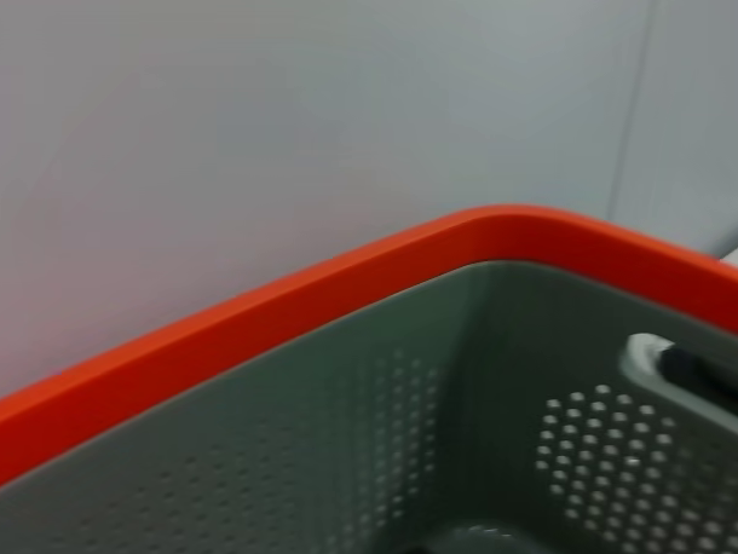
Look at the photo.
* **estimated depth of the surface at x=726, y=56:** 20.7 inches.
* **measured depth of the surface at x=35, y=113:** 8.5 inches.
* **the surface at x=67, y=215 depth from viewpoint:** 9.3 inches.
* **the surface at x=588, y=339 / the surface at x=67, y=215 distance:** 8.6 inches.
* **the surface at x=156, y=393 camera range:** 9.6 inches.
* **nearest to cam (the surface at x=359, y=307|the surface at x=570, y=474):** The surface at x=359, y=307.
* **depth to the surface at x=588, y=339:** 12.9 inches.
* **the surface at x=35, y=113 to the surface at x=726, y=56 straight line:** 18.8 inches.
